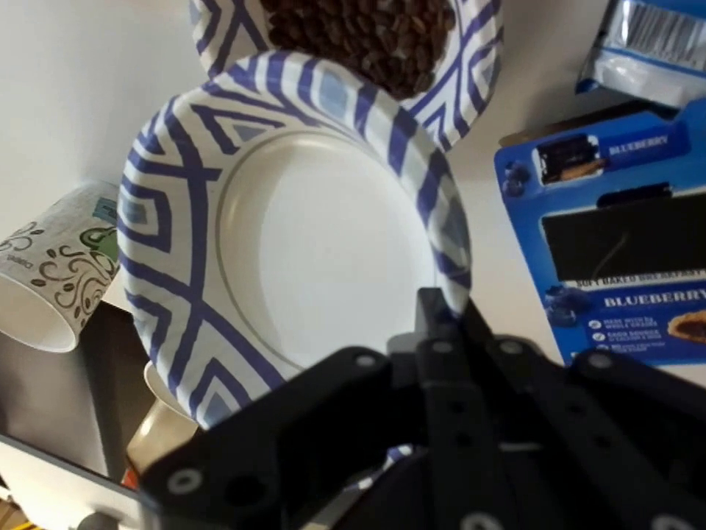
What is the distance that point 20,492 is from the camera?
1229 millimetres

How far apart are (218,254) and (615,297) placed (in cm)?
21.4

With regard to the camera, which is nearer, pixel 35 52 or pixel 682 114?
pixel 682 114

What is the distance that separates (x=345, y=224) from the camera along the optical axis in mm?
210

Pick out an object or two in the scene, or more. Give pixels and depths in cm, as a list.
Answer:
- beans [373, 37]: 27.6 cm
- held bowl [310, 244]: 22.0 cm

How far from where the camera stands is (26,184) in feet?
1.46

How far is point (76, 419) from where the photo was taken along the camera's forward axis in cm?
141.5

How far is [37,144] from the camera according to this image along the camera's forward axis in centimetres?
40.8

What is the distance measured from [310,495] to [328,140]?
0.13m

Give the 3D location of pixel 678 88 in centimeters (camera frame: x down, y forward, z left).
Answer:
(-7.4, 22.8, -13.6)

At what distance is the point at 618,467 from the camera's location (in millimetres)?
80

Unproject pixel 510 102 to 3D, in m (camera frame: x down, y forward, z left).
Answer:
(-0.085, 0.283, -0.082)

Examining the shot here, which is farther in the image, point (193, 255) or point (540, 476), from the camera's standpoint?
point (193, 255)

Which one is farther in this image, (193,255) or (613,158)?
(613,158)

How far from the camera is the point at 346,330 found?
0.728 ft

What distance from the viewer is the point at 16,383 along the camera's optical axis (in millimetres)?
1362

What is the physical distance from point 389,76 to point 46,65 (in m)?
0.23

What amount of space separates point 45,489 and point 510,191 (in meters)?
1.24
